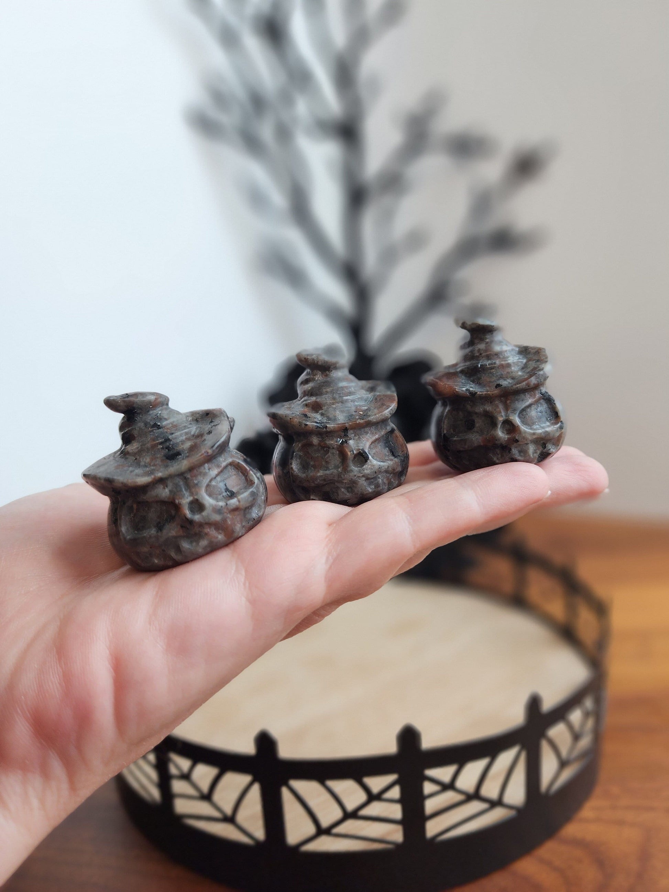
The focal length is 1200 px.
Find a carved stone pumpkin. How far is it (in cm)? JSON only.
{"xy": [174, 483], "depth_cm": 27.1}
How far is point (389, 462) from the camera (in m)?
0.298
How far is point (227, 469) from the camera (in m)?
0.280
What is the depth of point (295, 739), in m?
0.339
